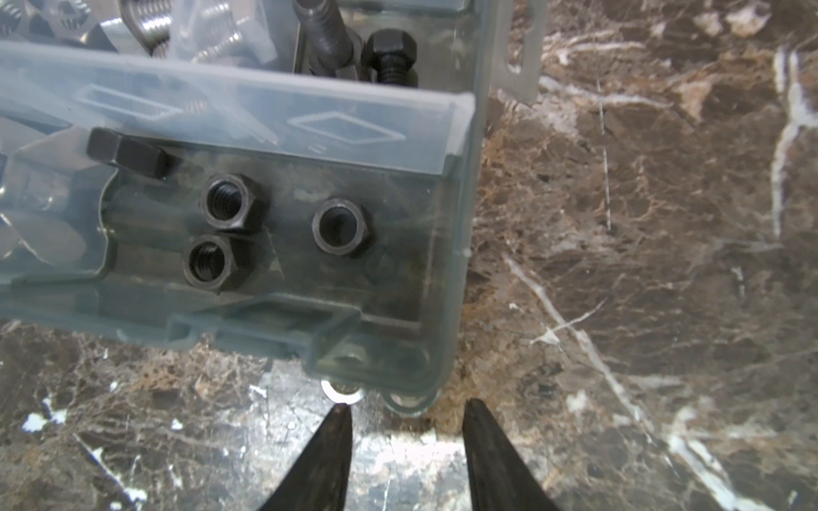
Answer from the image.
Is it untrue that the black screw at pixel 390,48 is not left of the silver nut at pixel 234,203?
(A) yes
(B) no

B

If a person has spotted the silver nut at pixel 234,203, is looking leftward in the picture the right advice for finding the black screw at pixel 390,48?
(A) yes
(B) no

B

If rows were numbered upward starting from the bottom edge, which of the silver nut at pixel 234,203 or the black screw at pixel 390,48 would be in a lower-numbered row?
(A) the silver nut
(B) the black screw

A

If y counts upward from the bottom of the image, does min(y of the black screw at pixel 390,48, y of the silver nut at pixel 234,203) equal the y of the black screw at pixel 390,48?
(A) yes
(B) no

B

